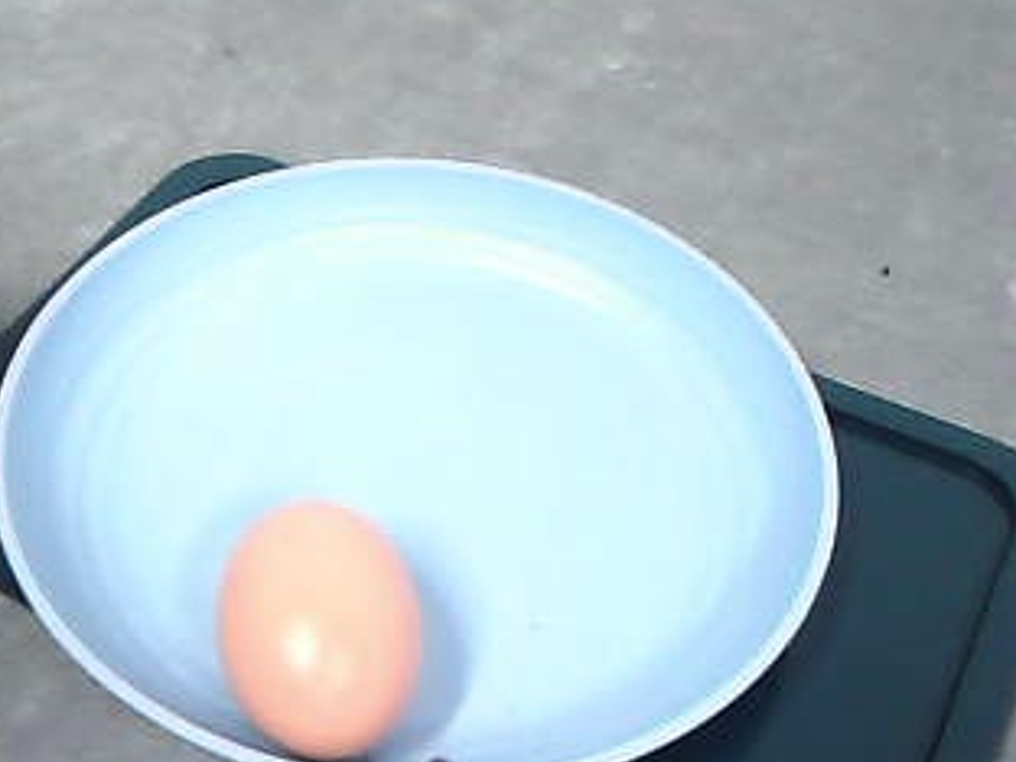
width of the pinkish-brown egg at (320,626)?
A. 7.3 centimeters
B. 4.2 centimeters
-> B
The pinkish-brown egg at (320,626) — depth?
A. 58.1 centimeters
B. 29.7 centimeters
-> B
In this picture, how far from the camera is the black tray at (890,750)?
A. 33.1 centimeters
B. 46.3 centimeters
C. 23.6 centimeters
-> A
What depth would a depth sensor at the camera report for the light blue plate at (630,392)?
A. 38.8 centimeters
B. 27.2 centimeters
-> A
Measure the straight-line distance from the pinkish-brown egg at (320,626) to the light blue plate at (630,392).
A. 12.9 centimeters
B. 7.8 centimeters
C. 4.7 centimeters
D. 2.8 centimeters
-> A
